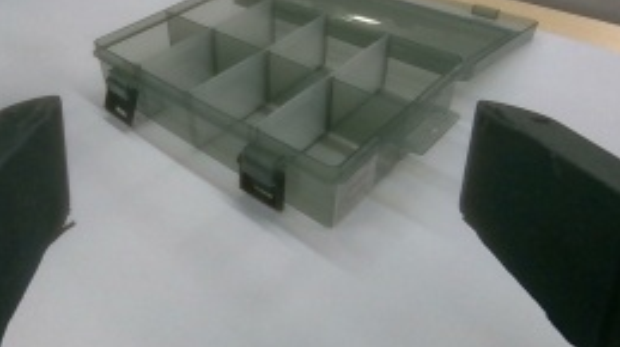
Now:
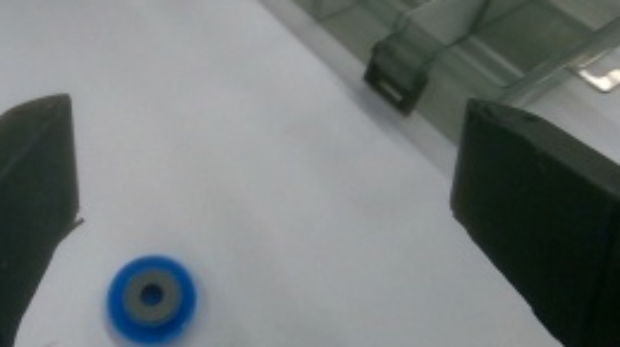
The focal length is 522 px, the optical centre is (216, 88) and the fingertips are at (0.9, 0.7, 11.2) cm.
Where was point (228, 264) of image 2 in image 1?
out of view
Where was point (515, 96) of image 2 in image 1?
[351, 171]
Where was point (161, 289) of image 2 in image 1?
out of view
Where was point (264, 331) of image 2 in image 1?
out of view
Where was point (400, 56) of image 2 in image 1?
[257, 161]
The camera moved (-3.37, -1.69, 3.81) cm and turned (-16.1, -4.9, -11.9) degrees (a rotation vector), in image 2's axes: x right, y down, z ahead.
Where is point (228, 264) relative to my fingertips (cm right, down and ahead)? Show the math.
Match in image 1: out of view, so can't triangulate
Depth: about 18.4 cm
Right of the camera = (x - centre x) * depth / focal length = (228 - 216) * 18.4 / 522 = 0.4 cm
Down from the camera = (y - centre y) * depth / focal length = (264 - 88) * 18.4 / 522 = 6.2 cm
From the fingertips = (right, down, depth) - fingertips = (0.4, 6.2, 18.4) - (0.9, 0.7, 11.2) = (-0.5, 5.5, 7.2) cm
Between the fingers? no
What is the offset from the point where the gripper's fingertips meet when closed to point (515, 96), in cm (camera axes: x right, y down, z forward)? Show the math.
Match in image 1: (351, 171)
Lens distortion: small
Without the rotation = (351, 171) rotated by (16.1, 4.9, 11.9) degrees = (393, 56)
Parallax in x = 393 - 515 = -122 px
Pixels from centre = 393 - 216 = 177 px
Depth = (focal length * move right - pixels from centre * move ahead) / parallax = (522 * (-3.37) - 177 * 3.81) / (-122) = (-1759.14 - 674.37) / (-122) = -2433.51 / (-122) = 19.9 cm
Right of the camera = (x - centre x) * depth / focal length = (515 - 216) * 19.9 / 522 = 11.4 cm
Down from the camera = (y - centre y) * depth / focal length = (96 - 88) * 19.9 / 522 = 0.3 cm
From the fingertips = (right, down, depth) - fingertips = (11.4, 0.3, 19.9) - (0.9, 0.7, 11.2) = (10.5, -0.4, 8.7) cm
Between the fingers? no
